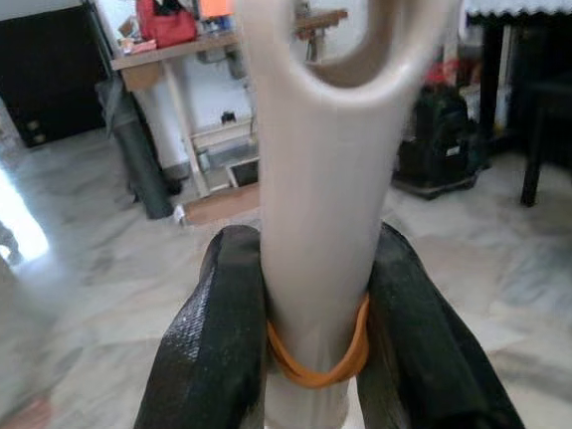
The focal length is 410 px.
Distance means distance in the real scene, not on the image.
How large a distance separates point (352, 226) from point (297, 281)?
13mm

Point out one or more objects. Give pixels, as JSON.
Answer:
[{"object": "broom handle", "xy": [318, 179]}]

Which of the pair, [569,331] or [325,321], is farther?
[569,331]

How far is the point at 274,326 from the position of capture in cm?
7.4

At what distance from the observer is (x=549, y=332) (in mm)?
995

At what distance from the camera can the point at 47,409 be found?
101.3cm

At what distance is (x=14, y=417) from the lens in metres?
1.01

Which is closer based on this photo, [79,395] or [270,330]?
[270,330]

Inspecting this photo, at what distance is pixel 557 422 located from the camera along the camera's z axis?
84.9cm

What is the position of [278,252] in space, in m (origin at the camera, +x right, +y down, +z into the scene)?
(-0.001, 0.006, 0.068)

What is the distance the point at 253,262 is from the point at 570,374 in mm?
1108

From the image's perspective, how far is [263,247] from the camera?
7.2 cm

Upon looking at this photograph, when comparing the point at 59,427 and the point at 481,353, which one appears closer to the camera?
the point at 481,353

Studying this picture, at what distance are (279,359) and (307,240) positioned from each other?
0.03 m

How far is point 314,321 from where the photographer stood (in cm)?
7.1

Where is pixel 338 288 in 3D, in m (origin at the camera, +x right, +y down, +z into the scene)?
(0.009, 0.012, 0.069)

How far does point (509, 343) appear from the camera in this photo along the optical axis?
98.5cm

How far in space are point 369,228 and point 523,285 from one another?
125.9 cm
